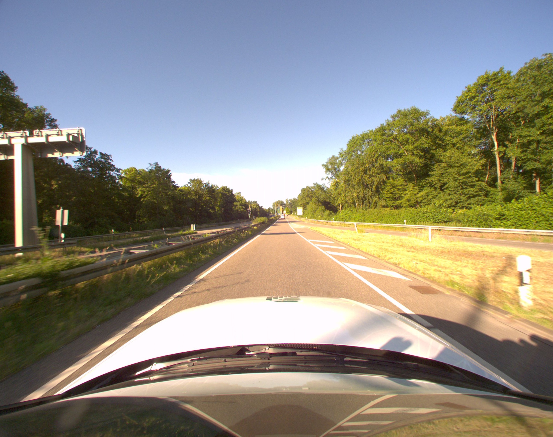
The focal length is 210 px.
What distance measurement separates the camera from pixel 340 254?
830 centimetres

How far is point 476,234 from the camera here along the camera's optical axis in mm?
17011

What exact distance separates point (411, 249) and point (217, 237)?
10.4m

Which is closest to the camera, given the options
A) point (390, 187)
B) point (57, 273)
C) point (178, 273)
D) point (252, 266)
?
point (57, 273)

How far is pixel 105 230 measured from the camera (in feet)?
89.2

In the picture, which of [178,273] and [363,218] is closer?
[178,273]

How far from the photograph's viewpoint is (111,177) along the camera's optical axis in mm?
43468

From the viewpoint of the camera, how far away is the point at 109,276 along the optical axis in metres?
4.73

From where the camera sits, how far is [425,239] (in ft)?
45.9

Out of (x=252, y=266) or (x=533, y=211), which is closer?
(x=252, y=266)

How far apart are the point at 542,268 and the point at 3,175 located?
151ft

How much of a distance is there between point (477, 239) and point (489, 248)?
5485 mm

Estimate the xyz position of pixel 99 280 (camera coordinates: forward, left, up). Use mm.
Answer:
(4217, 3695, -1279)

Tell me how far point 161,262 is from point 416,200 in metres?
47.0

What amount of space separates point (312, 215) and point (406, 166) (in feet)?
98.2

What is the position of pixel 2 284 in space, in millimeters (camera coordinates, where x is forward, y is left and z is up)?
(2830, 3807, -901)

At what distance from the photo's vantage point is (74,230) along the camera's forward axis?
22894 mm

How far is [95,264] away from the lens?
164 inches

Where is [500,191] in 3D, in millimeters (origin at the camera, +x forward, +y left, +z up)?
(29534, -31427, 3618)

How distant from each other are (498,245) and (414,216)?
13.5m

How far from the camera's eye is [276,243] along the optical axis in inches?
485

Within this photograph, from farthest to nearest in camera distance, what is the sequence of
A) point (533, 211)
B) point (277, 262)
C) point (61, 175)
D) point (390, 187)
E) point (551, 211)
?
1. point (390, 187)
2. point (61, 175)
3. point (533, 211)
4. point (551, 211)
5. point (277, 262)

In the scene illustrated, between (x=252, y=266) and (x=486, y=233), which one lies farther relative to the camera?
(x=486, y=233)
